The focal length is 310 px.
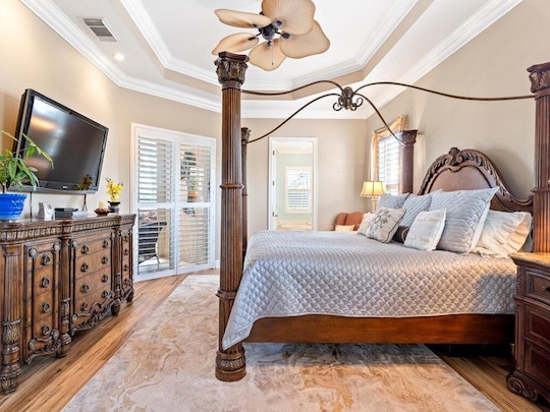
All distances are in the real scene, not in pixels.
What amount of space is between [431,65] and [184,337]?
12.4ft

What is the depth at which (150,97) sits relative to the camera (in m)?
4.41

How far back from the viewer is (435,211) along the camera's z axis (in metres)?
2.55

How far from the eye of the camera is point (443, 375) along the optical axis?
6.75ft

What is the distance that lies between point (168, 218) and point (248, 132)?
1.88 meters

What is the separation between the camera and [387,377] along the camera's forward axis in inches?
79.5

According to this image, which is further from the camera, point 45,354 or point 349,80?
point 349,80

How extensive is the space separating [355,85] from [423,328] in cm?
359

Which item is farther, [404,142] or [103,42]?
[404,142]

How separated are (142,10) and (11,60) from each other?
4.27 ft

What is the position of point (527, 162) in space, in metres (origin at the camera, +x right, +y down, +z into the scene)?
(1.88, -0.33, 2.43)

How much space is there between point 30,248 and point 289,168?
8.31 meters

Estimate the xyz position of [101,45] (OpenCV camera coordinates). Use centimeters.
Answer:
(-186, -172, 321)

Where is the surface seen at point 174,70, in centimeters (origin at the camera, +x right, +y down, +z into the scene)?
(-140, -188, 422)

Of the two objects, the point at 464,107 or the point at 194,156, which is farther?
the point at 194,156

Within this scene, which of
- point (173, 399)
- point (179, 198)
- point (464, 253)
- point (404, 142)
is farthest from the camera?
point (179, 198)

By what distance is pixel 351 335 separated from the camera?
2038 mm

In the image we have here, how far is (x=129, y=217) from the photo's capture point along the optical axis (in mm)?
3258

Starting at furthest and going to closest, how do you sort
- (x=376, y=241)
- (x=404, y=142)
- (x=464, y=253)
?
(x=404, y=142) → (x=376, y=241) → (x=464, y=253)

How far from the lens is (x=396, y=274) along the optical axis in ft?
6.63

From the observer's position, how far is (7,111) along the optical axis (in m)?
2.20

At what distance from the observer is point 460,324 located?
81.8 inches

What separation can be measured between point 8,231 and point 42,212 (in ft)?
2.01
